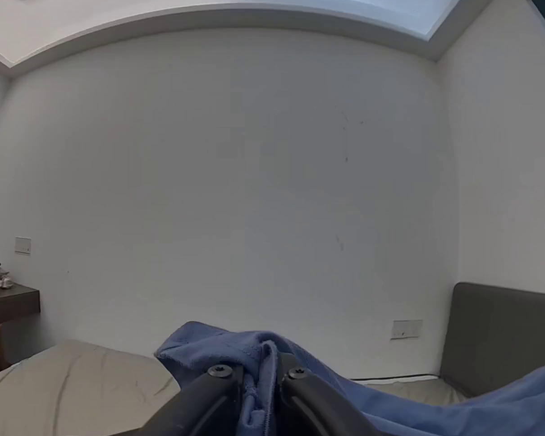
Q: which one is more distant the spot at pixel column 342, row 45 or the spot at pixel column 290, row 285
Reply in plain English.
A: The spot at pixel column 342, row 45 is more distant.
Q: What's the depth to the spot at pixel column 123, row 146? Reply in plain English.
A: It's roughly 1141 millimeters from the lens.
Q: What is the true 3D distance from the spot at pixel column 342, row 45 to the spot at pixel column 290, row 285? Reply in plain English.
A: Roughly 1353 millimeters.
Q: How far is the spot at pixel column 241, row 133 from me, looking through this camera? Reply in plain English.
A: I'd say 1164 millimeters.
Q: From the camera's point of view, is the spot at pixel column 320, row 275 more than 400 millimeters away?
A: yes
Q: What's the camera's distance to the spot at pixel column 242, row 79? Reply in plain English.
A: Roughly 1206 millimeters from the viewpoint.
